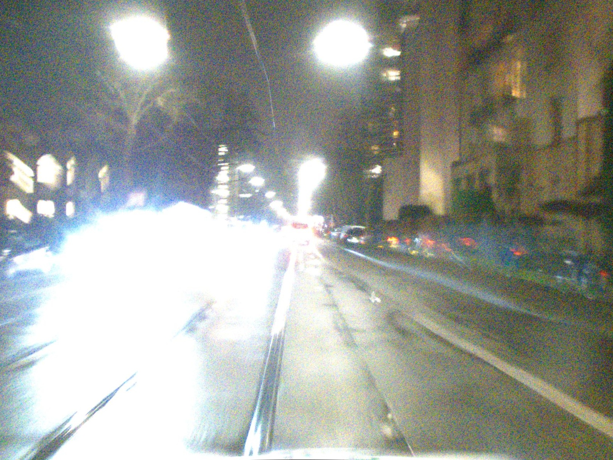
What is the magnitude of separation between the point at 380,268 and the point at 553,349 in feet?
47.7

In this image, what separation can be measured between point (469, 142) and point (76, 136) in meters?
29.5

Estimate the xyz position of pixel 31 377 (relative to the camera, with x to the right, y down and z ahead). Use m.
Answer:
(-2.78, 1.42, 6.23)

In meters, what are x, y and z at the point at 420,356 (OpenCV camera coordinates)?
(1.33, 1.41, 7.26)

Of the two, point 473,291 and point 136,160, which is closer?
point 473,291

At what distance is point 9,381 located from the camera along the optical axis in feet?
20.2

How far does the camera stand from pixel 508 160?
32.4 meters

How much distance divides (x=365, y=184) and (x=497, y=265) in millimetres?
45062

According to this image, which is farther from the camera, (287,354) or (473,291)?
(473,291)

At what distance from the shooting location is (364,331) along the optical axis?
8.89 m

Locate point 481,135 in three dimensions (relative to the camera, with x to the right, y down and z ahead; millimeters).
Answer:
(11580, -5971, 41183)

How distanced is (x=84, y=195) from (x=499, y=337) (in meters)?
53.6

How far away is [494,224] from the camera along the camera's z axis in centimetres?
2566

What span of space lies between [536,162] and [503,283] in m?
19.0

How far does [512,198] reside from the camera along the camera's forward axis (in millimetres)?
35144

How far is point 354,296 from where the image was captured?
13.6m

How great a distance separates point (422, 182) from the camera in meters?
61.7

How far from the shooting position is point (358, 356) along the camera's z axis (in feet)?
23.9

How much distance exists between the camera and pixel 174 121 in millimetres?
31288

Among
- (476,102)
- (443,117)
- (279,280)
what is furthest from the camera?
(443,117)

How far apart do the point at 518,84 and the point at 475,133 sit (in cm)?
848

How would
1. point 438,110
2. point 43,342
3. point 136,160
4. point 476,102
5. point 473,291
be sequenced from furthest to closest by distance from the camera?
point 438,110 → point 476,102 → point 136,160 → point 473,291 → point 43,342

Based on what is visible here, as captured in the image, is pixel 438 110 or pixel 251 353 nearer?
pixel 251 353
